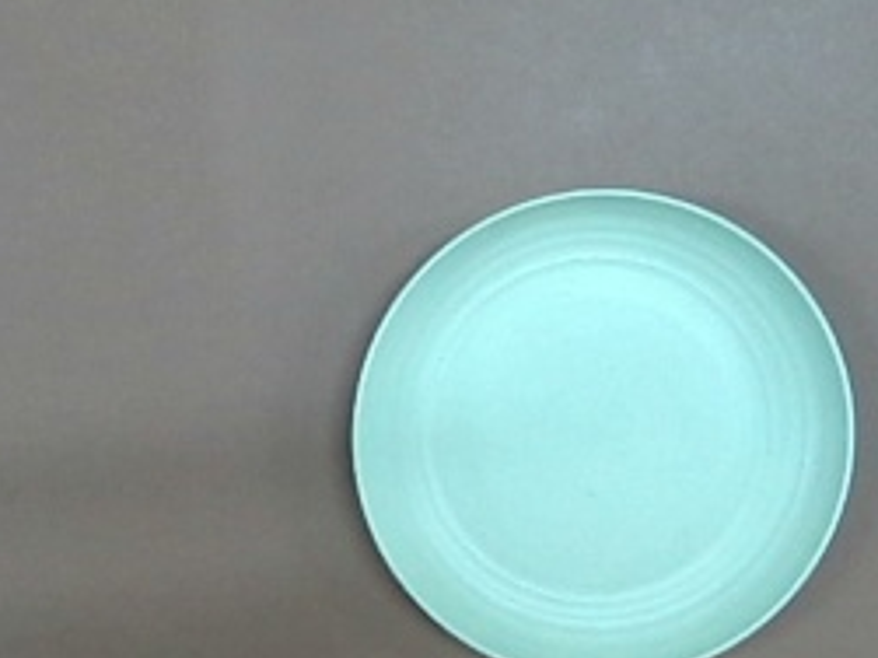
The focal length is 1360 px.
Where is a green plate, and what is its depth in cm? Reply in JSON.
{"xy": [603, 421], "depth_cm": 63.1}
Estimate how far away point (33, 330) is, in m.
0.656
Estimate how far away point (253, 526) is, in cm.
65.8
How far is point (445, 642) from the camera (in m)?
0.656
